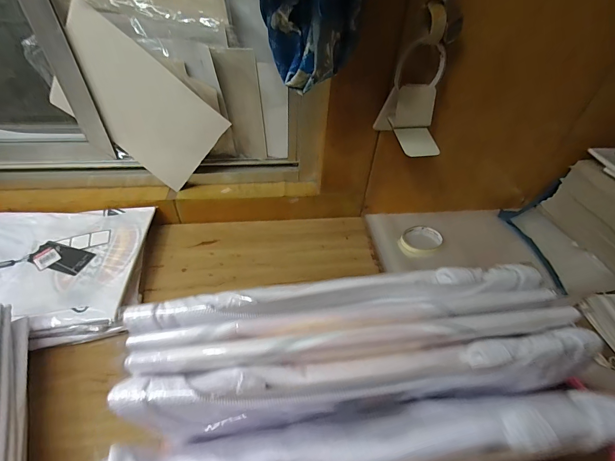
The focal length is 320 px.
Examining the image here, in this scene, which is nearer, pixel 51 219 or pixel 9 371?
pixel 9 371

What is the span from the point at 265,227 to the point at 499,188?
56.9cm

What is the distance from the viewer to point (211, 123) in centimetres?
55.0

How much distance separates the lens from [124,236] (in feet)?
1.925

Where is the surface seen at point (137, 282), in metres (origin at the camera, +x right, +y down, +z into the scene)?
(-0.293, 0.090, 0.545)

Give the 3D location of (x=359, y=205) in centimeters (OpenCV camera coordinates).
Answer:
(11.8, -5.7, 71.9)

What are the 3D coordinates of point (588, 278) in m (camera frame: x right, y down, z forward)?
(0.581, 0.099, 0.649)

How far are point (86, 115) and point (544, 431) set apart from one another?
0.737 metres

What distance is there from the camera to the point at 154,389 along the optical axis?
0.149 meters

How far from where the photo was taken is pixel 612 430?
15.1cm

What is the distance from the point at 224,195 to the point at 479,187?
1.911 ft

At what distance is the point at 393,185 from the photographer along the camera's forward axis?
684 millimetres

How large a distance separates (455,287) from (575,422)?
8.4 centimetres

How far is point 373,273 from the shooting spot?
0.619 metres

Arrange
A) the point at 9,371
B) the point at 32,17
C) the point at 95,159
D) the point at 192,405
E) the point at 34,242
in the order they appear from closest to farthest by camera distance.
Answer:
the point at 192,405, the point at 9,371, the point at 32,17, the point at 34,242, the point at 95,159

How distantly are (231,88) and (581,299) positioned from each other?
29.32 inches

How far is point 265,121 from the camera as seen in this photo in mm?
619

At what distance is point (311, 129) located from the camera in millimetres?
629

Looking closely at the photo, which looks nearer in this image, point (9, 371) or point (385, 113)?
point (9, 371)

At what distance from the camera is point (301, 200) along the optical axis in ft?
2.242

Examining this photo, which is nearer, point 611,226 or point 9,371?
point 9,371

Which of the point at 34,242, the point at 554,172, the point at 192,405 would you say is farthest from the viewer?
the point at 554,172

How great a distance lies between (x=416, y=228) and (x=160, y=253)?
539 mm
